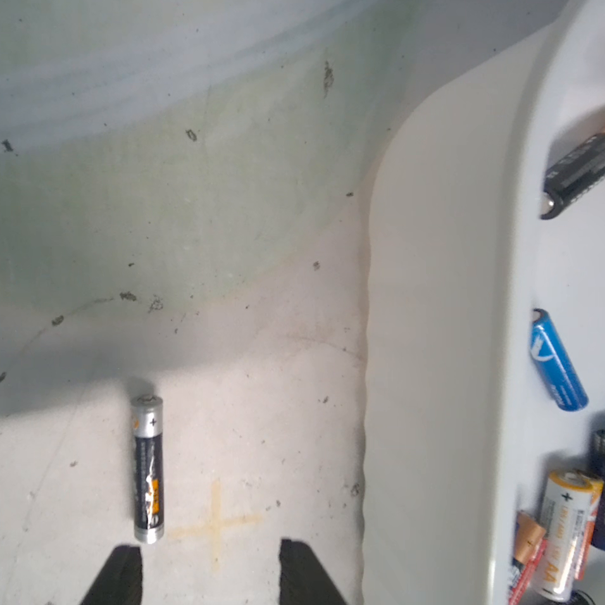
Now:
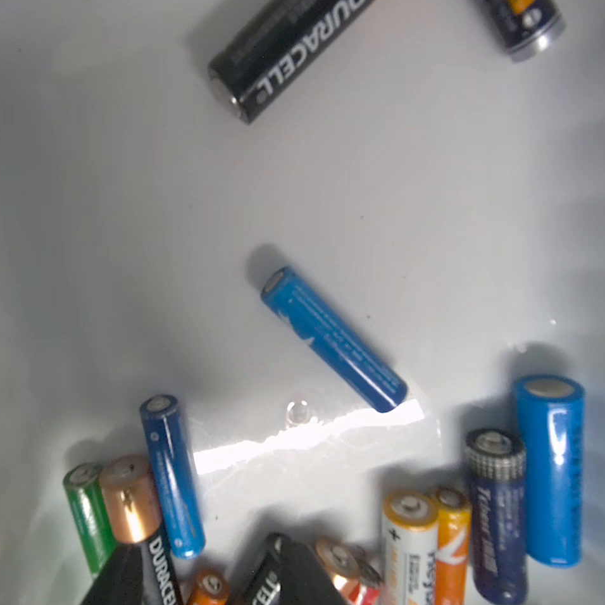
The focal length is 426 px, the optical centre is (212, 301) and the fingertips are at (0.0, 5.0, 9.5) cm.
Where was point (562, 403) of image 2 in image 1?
out of view
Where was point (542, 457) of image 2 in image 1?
out of view
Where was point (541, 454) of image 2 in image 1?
out of view
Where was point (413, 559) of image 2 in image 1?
[579, 513]
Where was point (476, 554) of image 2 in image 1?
[600, 513]
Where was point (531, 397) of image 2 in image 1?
out of view
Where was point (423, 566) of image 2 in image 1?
[584, 519]
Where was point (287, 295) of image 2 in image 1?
[544, 328]
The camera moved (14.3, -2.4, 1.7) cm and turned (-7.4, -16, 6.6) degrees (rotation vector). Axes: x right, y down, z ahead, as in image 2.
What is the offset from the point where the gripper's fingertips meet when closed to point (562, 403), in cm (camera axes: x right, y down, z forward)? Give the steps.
Same point in image 1: out of view, so can't triangulate
Depth ≈ 10.3 cm
Right of the camera ≈ 8.5 cm
Down from the camera ≈ 2.3 cm
From the fingertips = (right, down, depth) - fingertips = (8.5, 2.3, 10.3) - (0.0, 5.0, 9.5) = (8.5, -2.7, 0.8) cm
Between the fingers? no
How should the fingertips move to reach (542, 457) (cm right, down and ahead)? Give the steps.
Same point in image 1: out of view, so can't triangulate
Depth ≈ 10.6 cm
Right of the camera ≈ 8.3 cm
Down from the camera ≈ 3.6 cm
From the fingertips = (right, down, depth) - fingertips = (8.3, 3.6, 10.6) - (0.0, 5.0, 9.5) = (8.3, -1.4, 1.1) cm
Between the fingers? no
